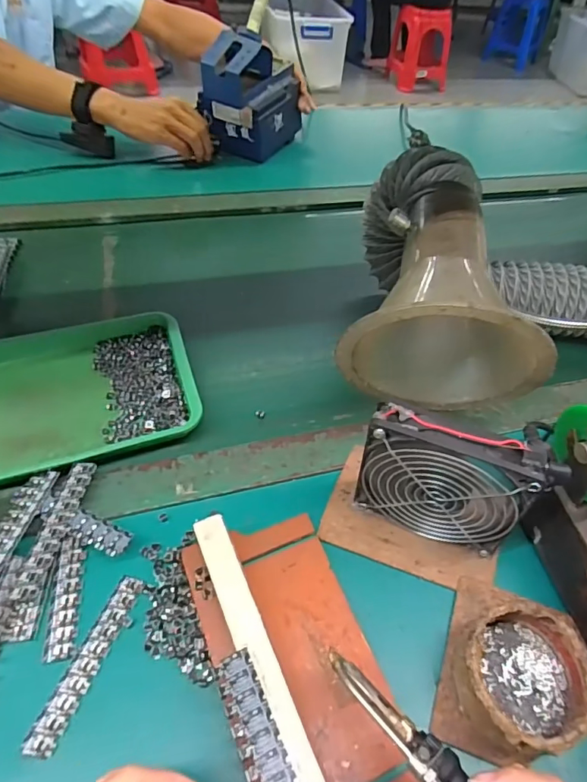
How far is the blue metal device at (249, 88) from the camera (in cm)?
78.0
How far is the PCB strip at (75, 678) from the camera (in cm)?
32.2
